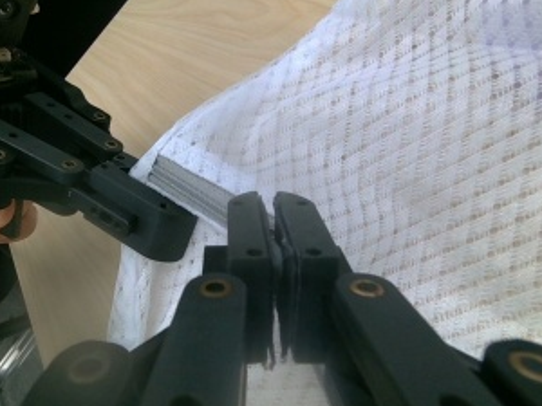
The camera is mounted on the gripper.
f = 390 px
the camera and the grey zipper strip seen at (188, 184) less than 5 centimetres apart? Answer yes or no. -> no
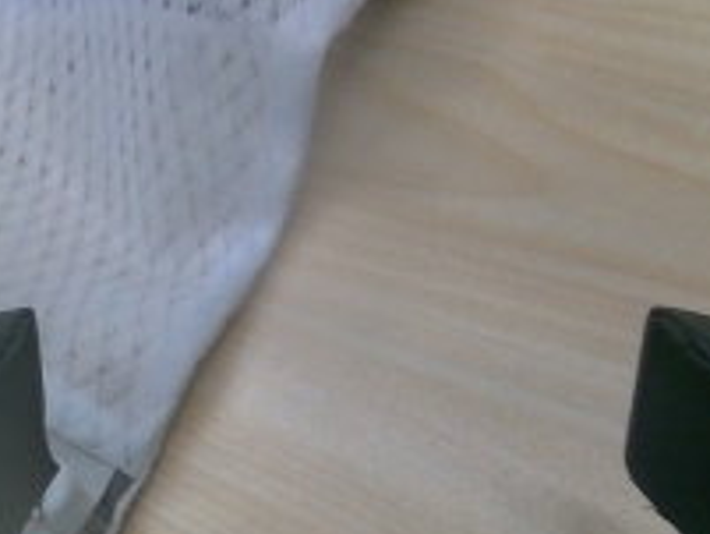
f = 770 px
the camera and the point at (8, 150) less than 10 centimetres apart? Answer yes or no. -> no
